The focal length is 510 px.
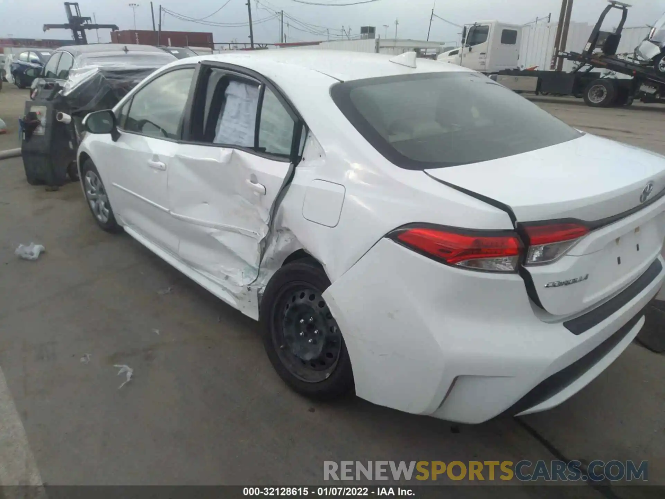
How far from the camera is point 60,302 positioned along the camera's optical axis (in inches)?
147

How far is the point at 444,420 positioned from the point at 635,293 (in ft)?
3.51

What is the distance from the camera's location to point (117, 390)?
278 centimetres

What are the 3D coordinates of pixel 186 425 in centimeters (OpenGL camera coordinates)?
(-72, -87, -252)

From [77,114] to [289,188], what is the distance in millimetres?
5245

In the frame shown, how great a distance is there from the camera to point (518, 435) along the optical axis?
2455 millimetres

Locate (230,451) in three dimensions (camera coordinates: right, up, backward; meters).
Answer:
(-0.47, -0.94, -2.36)

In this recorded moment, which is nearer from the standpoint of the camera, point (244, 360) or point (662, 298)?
point (244, 360)

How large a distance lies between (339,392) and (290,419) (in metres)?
0.30

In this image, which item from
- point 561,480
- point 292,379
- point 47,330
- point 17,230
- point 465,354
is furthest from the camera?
point 17,230

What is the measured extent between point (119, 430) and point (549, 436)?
2080mm

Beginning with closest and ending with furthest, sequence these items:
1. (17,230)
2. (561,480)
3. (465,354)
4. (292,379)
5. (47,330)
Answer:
1. (465,354)
2. (561,480)
3. (292,379)
4. (47,330)
5. (17,230)

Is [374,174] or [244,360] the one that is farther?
[244,360]

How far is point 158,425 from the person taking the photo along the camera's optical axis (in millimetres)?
2521

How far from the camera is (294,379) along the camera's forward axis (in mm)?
2646

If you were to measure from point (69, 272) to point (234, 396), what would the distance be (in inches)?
91.6

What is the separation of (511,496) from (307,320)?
1.18 metres

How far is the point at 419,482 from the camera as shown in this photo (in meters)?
2.22

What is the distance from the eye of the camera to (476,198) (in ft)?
6.09

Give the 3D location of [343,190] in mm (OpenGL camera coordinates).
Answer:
(48, 250, -2172)

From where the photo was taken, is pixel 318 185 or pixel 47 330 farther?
pixel 47 330

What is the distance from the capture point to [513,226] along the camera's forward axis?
1785 mm

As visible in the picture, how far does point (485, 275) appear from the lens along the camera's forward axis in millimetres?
1819
